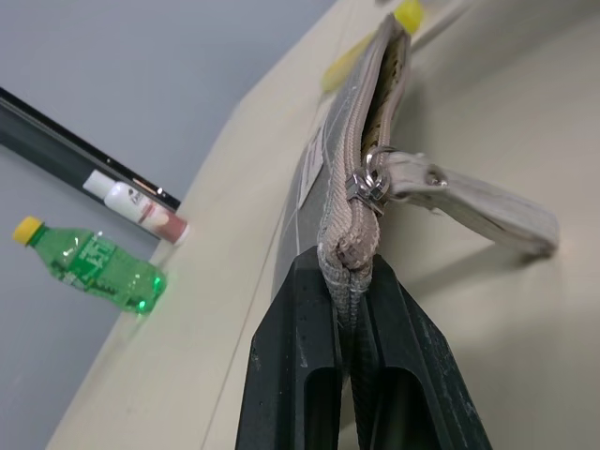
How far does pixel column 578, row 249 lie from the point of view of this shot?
3.9 inches
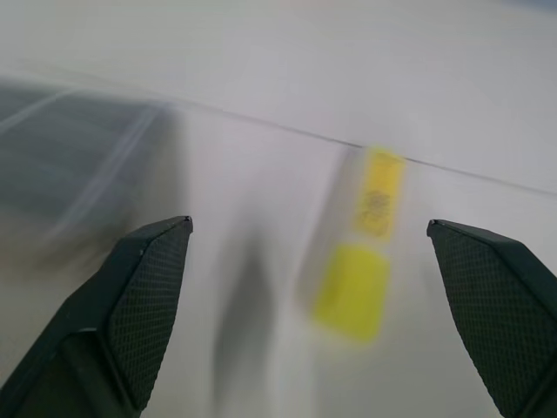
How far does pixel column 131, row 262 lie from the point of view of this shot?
2.6 inches
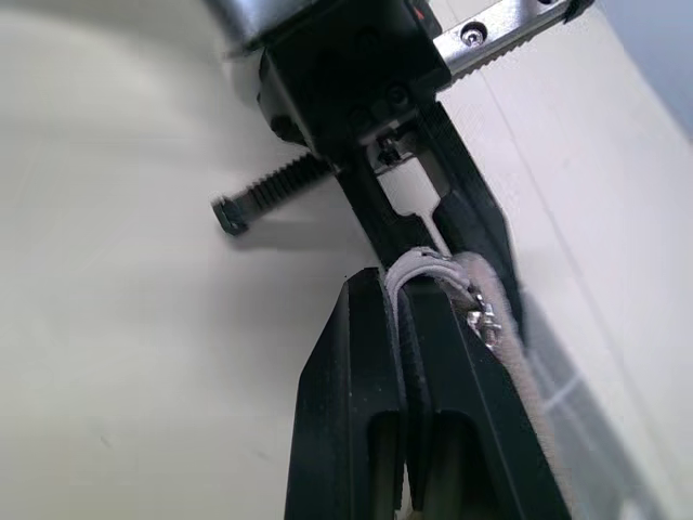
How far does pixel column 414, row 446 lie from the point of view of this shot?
2.5 inches
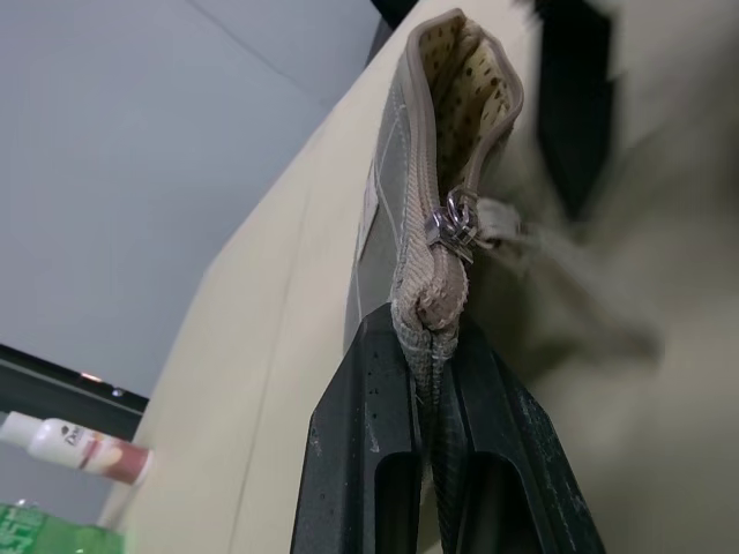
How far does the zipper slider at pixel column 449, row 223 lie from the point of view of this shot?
3.0 inches
